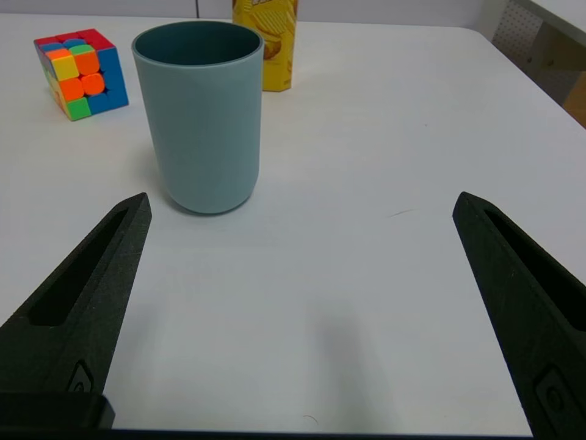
* **the cup @ (202, 116) distance from lens:** 20.6 centimeters
* **point (394, 120) distance from lens:** 37.4 centimeters
* **point (159, 313) distance from lens:** 20.7 centimeters
* **point (541, 123) distance from lens:** 38.7 centimeters
* **point (398, 239) distance from lens:** 26.0 centimeters
* **point (117, 137) distance from lens:** 32.7 centimeters
* **depth reading for point (301, 139):** 34.2 centimeters
